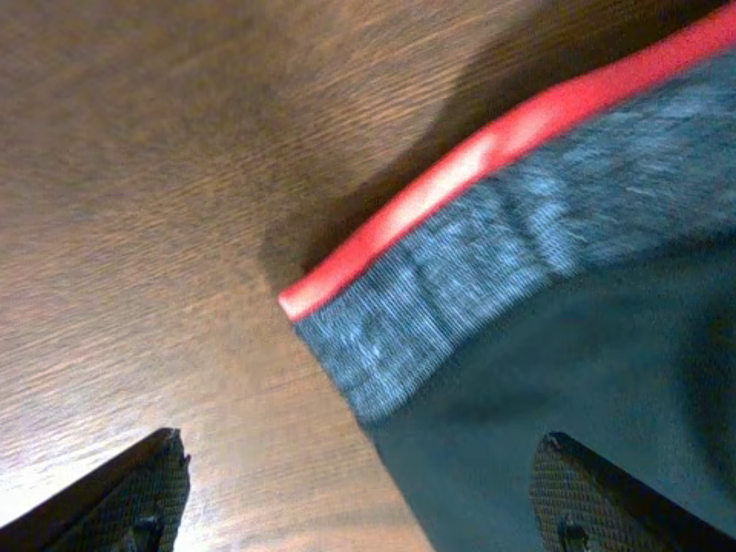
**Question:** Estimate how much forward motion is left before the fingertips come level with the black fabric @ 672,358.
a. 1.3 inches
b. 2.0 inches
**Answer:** b. 2.0 inches

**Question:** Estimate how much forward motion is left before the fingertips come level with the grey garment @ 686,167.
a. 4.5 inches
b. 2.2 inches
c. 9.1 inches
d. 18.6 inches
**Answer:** b. 2.2 inches

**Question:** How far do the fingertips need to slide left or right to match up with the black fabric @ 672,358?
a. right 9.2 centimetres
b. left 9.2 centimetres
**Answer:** a. right 9.2 centimetres

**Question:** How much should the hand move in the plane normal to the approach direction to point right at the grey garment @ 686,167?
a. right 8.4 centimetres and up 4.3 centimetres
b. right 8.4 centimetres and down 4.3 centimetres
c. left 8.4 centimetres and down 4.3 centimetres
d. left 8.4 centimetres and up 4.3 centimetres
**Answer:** a. right 8.4 centimetres and up 4.3 centimetres

